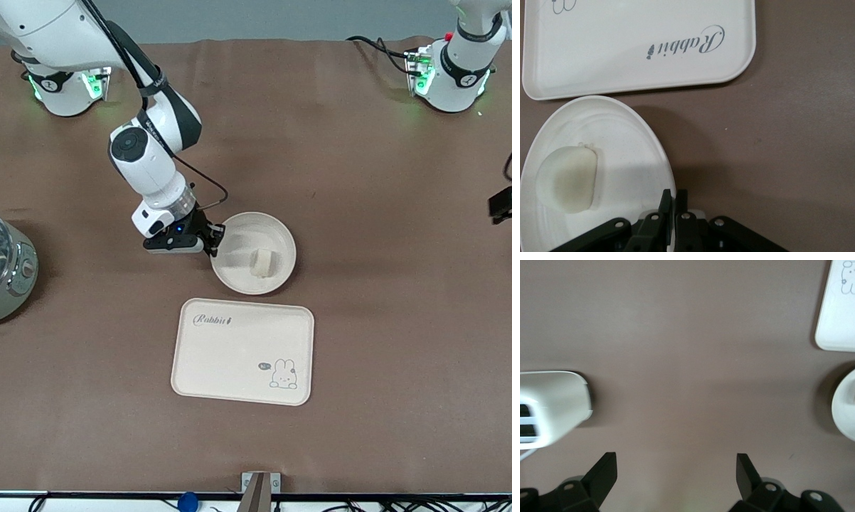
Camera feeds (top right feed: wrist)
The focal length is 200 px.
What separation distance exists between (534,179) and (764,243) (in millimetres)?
242

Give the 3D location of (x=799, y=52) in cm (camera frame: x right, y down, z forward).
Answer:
(9.8, -6.6, 17.7)

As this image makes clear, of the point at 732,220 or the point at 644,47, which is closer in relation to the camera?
the point at 732,220

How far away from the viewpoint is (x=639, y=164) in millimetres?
195

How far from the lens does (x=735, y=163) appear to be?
0.19 meters

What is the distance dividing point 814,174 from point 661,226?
0.436 ft

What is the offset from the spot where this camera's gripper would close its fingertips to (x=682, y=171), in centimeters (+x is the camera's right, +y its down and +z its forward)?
(0.4, -1.5, 3.9)

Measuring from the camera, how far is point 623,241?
0.10 metres

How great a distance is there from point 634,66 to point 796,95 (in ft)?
0.55

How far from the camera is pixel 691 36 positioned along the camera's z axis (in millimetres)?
207

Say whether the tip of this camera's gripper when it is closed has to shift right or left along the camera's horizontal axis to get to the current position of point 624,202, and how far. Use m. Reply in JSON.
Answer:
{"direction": "left", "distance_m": 0.053}

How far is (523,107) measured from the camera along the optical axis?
287mm

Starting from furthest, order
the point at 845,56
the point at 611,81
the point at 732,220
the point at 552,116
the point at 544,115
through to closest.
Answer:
1. the point at 544,115
2. the point at 611,81
3. the point at 552,116
4. the point at 845,56
5. the point at 732,220

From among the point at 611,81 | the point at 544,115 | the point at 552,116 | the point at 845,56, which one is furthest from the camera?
the point at 544,115

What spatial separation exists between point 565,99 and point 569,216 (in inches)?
5.67

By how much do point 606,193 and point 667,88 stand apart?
0.13 meters

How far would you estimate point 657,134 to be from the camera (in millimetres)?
214

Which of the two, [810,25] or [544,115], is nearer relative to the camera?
[810,25]

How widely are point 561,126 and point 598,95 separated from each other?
5.5cm

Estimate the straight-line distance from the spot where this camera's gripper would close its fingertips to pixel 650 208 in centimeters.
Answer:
3.8

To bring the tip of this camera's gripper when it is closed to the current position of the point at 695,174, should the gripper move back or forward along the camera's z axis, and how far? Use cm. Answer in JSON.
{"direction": "forward", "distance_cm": 3.5}

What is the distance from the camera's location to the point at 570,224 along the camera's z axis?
8.64 inches

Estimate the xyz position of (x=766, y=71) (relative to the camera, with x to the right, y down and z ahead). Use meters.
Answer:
(0.071, -0.051, 0.185)

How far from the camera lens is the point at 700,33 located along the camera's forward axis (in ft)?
0.67

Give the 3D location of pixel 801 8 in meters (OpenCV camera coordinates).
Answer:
(0.101, -0.105, 0.179)

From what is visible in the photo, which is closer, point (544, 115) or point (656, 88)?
point (656, 88)

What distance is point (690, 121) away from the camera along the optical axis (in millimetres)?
205
